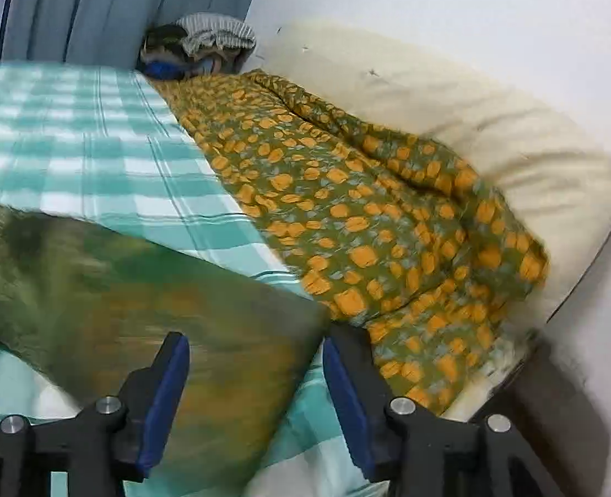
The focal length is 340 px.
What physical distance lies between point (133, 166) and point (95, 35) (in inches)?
83.52

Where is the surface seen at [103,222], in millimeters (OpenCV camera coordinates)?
(-326, -43, 480)

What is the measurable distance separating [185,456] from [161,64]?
2361mm

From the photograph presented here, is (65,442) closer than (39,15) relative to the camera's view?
Yes

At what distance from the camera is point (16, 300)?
0.871 ft

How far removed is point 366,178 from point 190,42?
1.847 meters

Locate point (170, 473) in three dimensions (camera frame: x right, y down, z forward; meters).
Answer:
(-0.109, 0.196, 0.230)

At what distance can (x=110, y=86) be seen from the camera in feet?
3.771

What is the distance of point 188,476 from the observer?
0.233 meters

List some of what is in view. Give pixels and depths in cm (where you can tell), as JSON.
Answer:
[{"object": "green checked sheet", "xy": [84, 144], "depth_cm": 66.9}, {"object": "orange flowered blanket", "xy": [371, 222], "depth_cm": 70.4}, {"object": "jacket", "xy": [128, 310]}]

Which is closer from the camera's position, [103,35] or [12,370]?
[12,370]

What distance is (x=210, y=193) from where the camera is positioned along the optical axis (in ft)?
2.306

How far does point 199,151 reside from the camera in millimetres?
877

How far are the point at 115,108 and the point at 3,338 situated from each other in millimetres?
964

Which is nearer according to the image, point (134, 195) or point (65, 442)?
point (65, 442)

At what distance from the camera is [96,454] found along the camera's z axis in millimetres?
54

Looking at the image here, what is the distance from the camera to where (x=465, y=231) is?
769 mm

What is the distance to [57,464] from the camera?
0.053 meters
